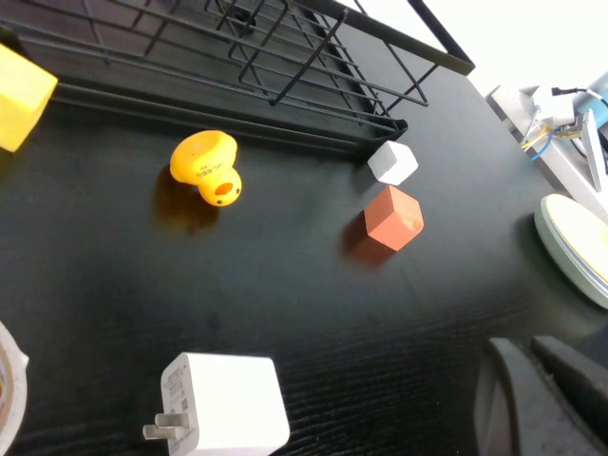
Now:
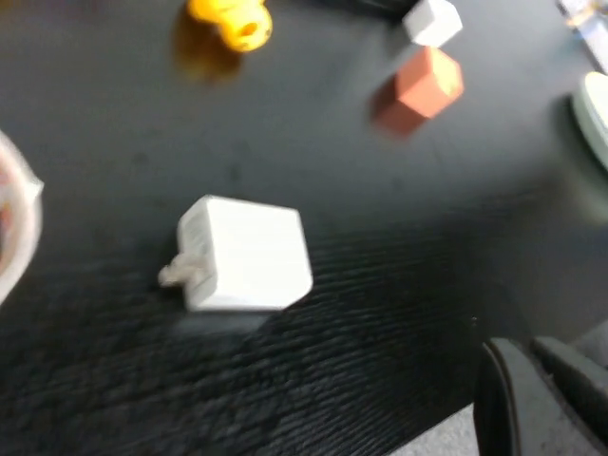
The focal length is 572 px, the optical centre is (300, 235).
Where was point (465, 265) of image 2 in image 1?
[444, 395]
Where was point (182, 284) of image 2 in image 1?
[164, 439]
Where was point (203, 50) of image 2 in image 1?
[184, 207]
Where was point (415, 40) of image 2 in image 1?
[380, 179]
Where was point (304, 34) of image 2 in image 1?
[277, 183]
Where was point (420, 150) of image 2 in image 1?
[392, 282]
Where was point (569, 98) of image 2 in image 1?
[531, 219]
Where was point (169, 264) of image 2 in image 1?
[150, 423]
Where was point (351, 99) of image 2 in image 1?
[323, 239]
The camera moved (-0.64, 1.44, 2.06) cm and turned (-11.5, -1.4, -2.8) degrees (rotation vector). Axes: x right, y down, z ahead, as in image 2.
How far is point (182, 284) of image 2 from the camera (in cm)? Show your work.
Match in image 1: (164, 439)
Lens distortion: small
With the camera's turn undone = (164, 439) rotated by (11.5, 1.4, 2.8) degrees = (178, 310)
Shift in y = 310 − 284 = 26 px
Pixels from centre = 310 − 235 = 75 px
Depth = (focal length × move down − pixels from centre × move ahead) / shift = (572 × 1.44 − 75 × 2.06) / 26 = (823.68 − 154.5) / 26 = 669.18 / 26 = 25.7 cm
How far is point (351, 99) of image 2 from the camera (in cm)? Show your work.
Match in image 1: (323, 239)
Lens distortion: small
With the camera's turn undone = (323, 239) rotated by (11.5, 1.4, 2.8) degrees = (340, 124)
Shift in y = 124 − 99 = 25 px
Pixels from centre = 124 − 235 = -111 px
Depth = (focal length × move down − pixels from centre × move ahead) / shift = (572 × 1.44 − (-111) × 2.06) / 25 = (823.68 − (-228.66)) / 25 = 1052.34 / 25 = 42.1 cm
